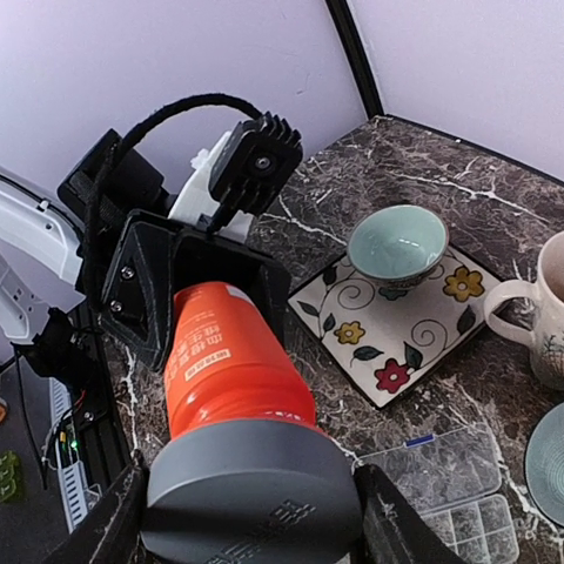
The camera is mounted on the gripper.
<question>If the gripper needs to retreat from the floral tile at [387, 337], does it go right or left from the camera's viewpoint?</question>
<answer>Left</answer>
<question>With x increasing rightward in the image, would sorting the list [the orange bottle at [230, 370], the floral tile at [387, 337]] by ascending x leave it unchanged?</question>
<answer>Yes</answer>
